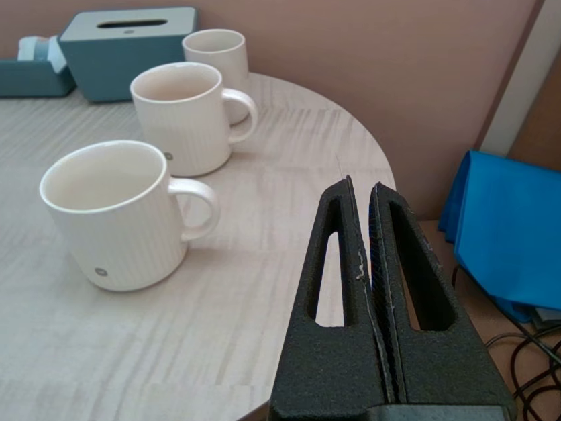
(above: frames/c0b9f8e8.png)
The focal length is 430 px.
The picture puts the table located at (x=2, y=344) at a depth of 363 millimetres.
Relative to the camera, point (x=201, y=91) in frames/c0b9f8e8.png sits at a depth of 512 millimetres.
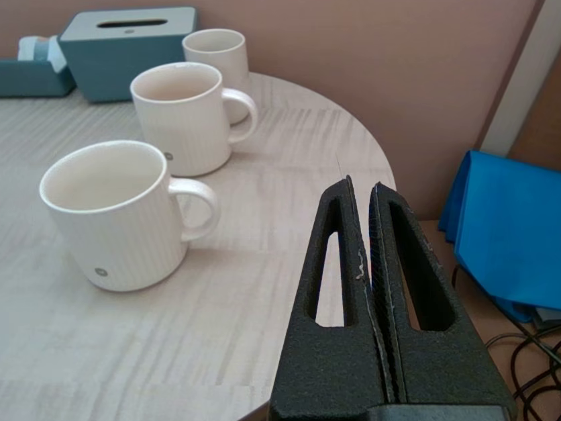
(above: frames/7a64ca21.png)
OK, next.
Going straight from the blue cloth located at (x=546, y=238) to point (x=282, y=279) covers 505 millimetres.
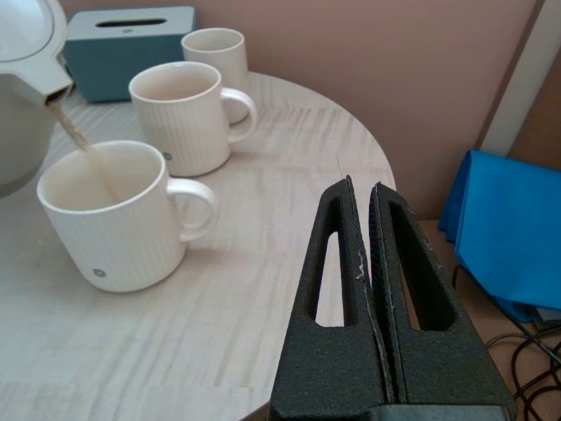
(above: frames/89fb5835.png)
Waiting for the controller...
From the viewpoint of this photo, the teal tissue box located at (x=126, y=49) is 591 millimetres away.
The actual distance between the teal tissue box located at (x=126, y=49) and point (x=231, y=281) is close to 378 millimetres.
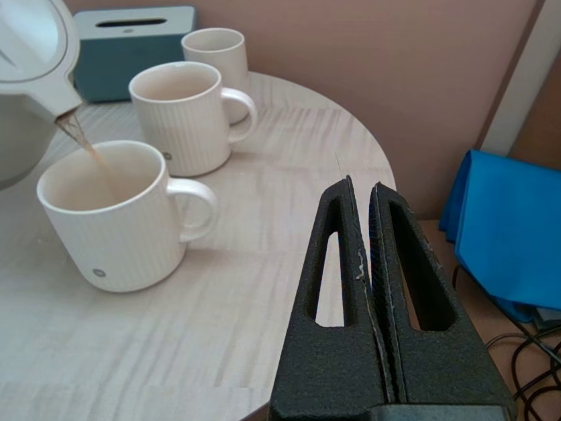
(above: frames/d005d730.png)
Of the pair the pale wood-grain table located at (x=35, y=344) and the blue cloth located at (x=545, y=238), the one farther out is the blue cloth.
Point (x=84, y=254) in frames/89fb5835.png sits 350 millimetres from the camera.
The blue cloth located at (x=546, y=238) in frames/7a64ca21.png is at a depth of 647 millimetres.
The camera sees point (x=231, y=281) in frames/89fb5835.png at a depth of 385 millimetres.
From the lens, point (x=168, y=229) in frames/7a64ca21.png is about 363 millimetres away.
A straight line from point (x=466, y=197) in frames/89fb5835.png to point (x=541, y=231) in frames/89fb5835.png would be 133 millimetres long.
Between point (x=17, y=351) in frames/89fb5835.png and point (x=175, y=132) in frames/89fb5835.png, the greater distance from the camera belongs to point (x=175, y=132) in frames/89fb5835.png.
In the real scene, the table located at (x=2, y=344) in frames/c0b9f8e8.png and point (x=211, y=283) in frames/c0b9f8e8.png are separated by 165 millimetres, point to point.
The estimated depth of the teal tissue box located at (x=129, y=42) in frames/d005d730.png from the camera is 585 millimetres.
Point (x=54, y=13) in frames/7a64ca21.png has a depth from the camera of 703 millimetres.
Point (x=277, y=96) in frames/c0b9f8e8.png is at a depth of 640 millimetres.
